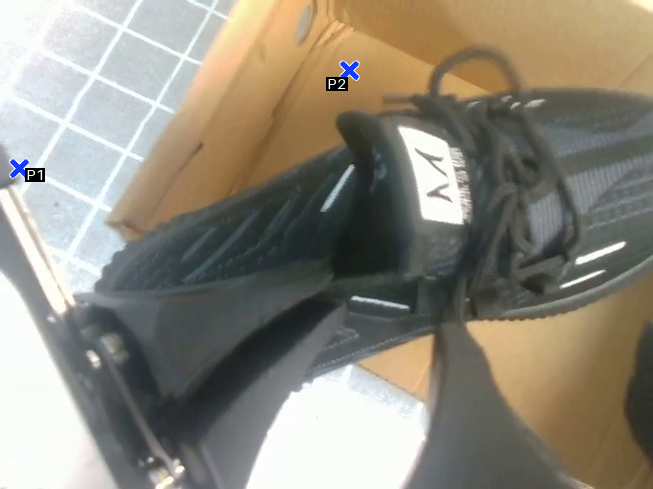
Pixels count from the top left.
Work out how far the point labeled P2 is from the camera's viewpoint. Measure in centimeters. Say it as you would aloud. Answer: forty centimetres
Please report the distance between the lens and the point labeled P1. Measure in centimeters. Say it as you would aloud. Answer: forty-one centimetres
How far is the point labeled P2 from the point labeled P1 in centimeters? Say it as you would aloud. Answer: twenty-three centimetres
